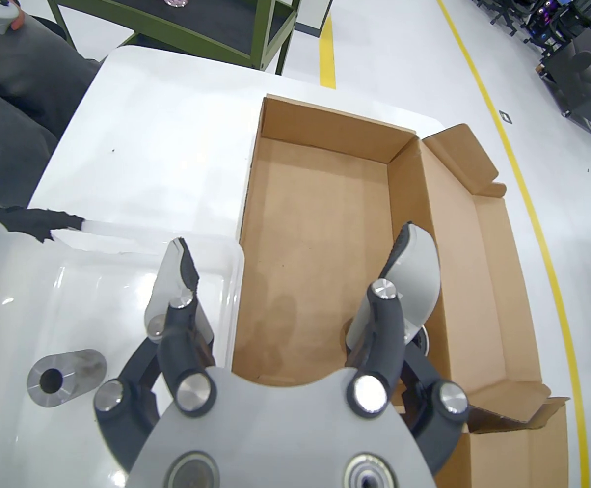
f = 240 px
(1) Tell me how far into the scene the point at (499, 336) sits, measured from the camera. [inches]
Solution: 13.6
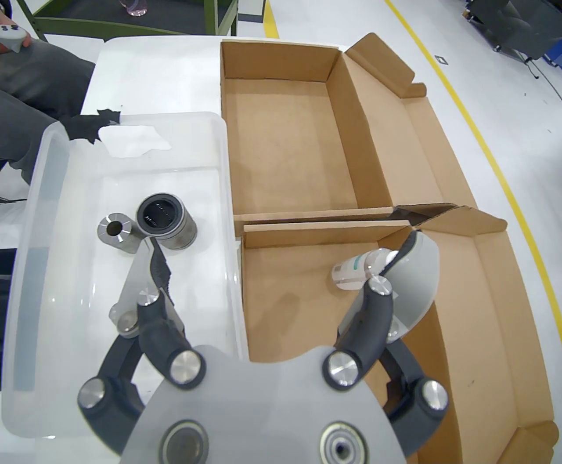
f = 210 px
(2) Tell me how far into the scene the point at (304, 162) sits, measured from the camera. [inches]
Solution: 13.8
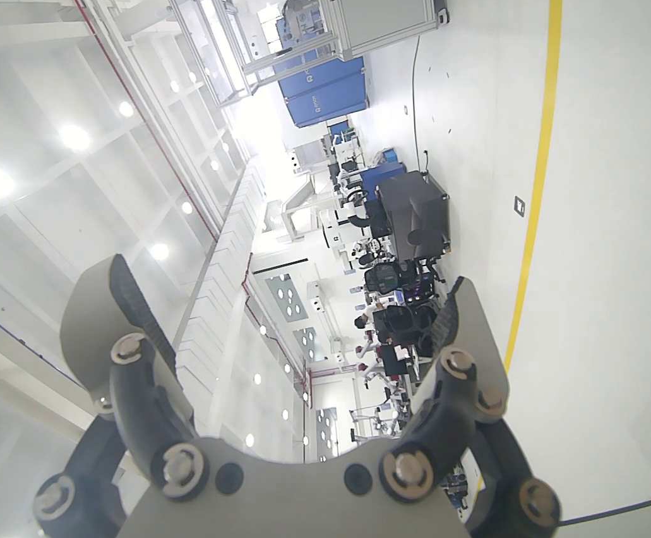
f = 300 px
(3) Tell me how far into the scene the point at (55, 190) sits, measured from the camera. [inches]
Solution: 136.0
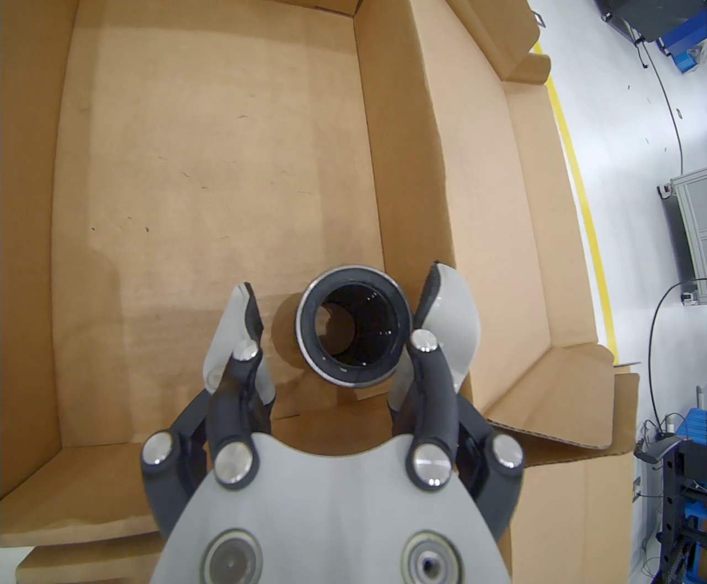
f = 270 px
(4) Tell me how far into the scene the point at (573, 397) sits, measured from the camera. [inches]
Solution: 6.1
